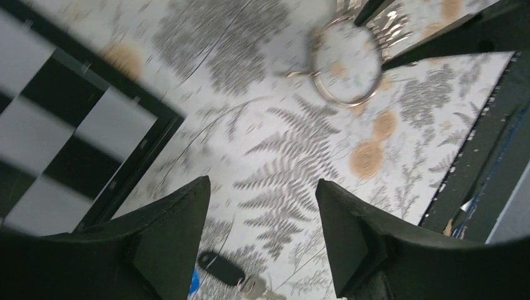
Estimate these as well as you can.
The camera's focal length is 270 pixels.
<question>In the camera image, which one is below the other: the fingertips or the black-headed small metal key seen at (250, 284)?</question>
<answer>The black-headed small metal key seen at (250, 284).</answer>
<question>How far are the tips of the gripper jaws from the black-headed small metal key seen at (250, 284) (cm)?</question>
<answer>Around 15.3 centimeters.</answer>
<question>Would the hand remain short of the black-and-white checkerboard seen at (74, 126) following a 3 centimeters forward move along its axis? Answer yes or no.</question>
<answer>Yes.</answer>
